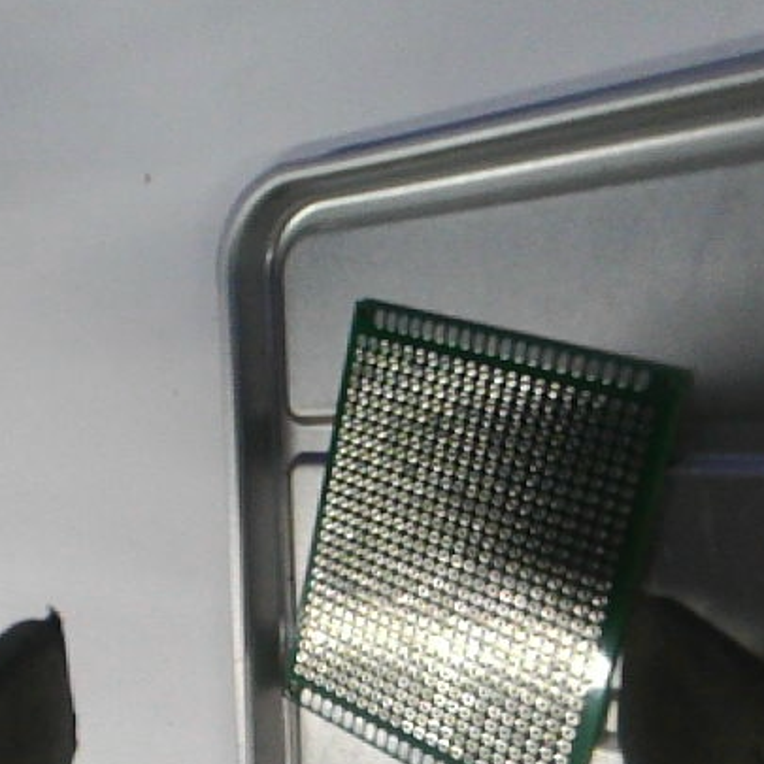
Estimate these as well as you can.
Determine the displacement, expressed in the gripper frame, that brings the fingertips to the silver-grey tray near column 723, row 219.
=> 5.3 cm right, then 5.1 cm up, then 3.8 cm forward.
